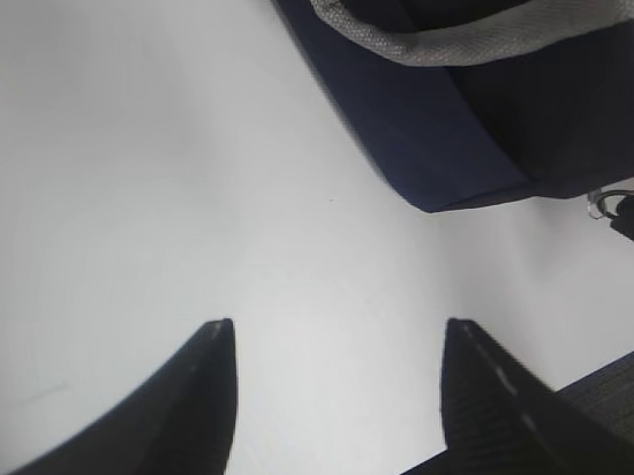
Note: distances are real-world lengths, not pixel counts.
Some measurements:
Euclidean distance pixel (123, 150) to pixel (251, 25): 11 centimeters
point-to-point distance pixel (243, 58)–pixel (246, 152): 6 centimeters
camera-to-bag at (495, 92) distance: 24 centimeters
